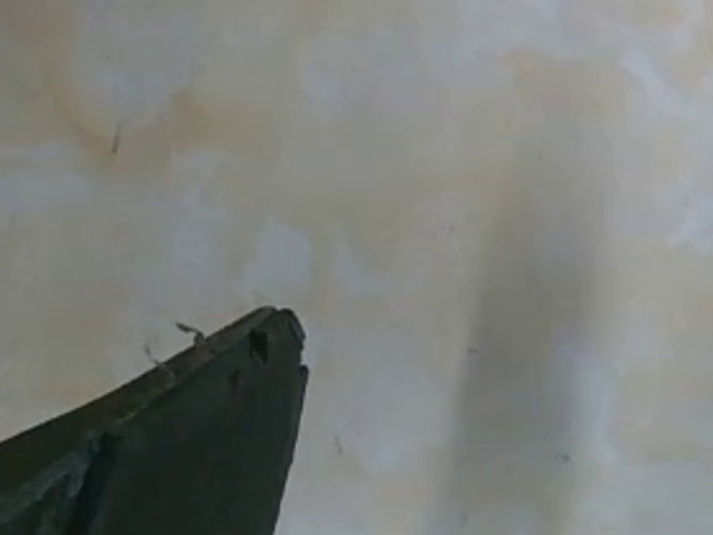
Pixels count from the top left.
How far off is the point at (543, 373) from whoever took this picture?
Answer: 22.6 cm
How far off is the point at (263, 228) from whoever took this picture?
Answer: 23.2 cm
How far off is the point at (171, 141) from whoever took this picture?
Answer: 23.4 cm
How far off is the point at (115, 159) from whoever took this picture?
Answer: 23.4 cm
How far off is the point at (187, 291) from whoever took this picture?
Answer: 23.0 cm
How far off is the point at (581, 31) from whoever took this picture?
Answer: 23.5 cm
